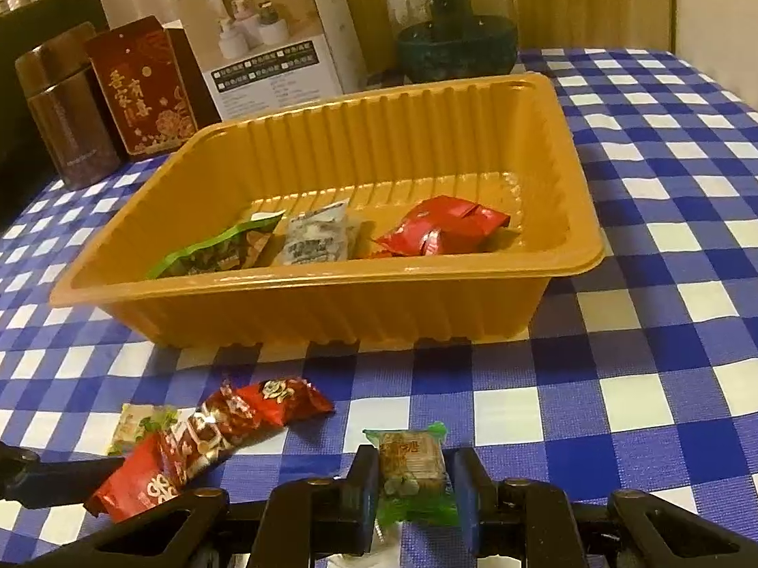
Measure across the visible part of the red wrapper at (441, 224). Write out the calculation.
True size ≈ 6.2 cm
Edge pixels: (395, 228), (508, 220)
Size in the image = √((508 - 395)² + (228 - 220)²) = 113 px
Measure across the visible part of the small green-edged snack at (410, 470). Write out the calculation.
True size ≈ 2.7 cm
Edge pixels: (405, 430), (417, 521)
Size in the image = √((417 - 405)² + (521 - 430)²) = 92 px
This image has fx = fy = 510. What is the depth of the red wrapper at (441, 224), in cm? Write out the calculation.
Depth = focal length × true size / size in the image = 510 × 6.2 / 113 = 28.0 cm
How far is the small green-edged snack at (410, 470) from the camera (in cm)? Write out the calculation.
Depth = focal length × true size / size in the image = 510 × 2.7 / 92 = 15.0 cm
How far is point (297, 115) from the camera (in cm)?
33.6
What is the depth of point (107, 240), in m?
0.257
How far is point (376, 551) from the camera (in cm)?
17.2
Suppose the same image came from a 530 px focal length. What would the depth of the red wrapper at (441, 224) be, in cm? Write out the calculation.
Depth = focal length × true size / size in the image = 530 × 6.2 / 113 = 29.1 cm
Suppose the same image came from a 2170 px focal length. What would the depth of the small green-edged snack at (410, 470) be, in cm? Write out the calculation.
Depth = focal length × true size / size in the image = 2170 × 2.7 / 92 = 63.7 cm
